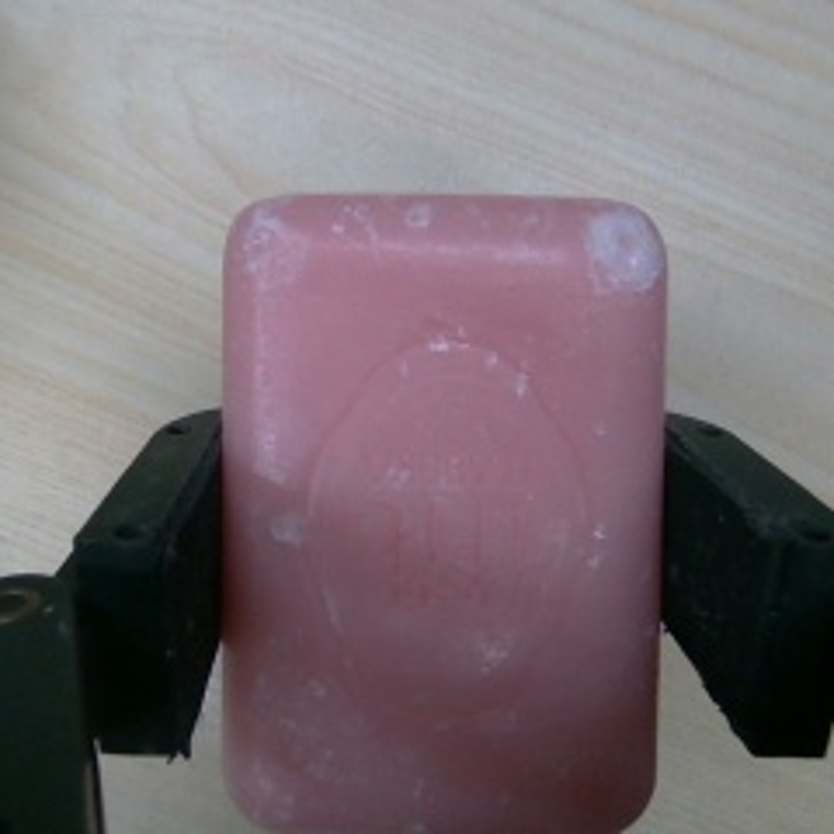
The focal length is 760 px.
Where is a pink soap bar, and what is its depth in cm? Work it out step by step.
Position in the image: (446, 321)
Edges: (225, 512), (656, 519)
Size in the image = √((656 - 225)² + (519 - 512)²) = 431 px
Physical size ≈ 4.9 cm
Distance from the camera = focal length · physical size / size in the image = 760 · 4.9 / 431 = 8.6 cm
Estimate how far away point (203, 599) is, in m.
0.08
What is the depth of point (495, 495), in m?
0.08
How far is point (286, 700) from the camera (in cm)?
8.5
